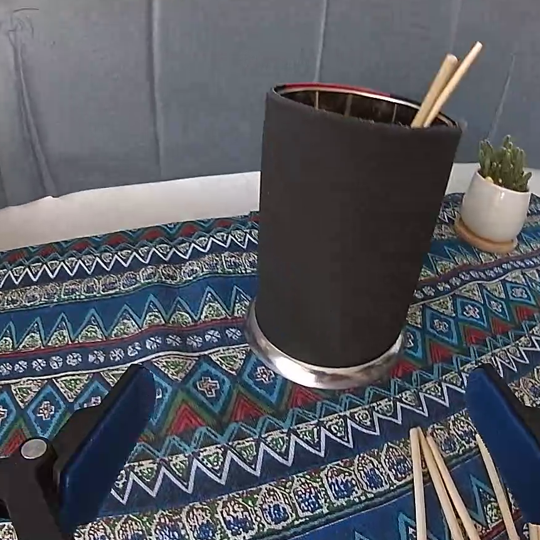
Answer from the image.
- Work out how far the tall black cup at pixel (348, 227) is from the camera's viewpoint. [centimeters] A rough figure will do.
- I'd say 18 cm.
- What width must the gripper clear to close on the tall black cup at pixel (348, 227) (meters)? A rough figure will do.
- About 0.09 m.
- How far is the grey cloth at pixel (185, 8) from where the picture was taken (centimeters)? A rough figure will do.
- About 34 cm.
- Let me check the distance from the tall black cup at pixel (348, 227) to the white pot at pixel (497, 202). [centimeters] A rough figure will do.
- Approximately 28 cm.
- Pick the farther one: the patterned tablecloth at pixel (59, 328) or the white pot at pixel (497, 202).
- The white pot is farther.
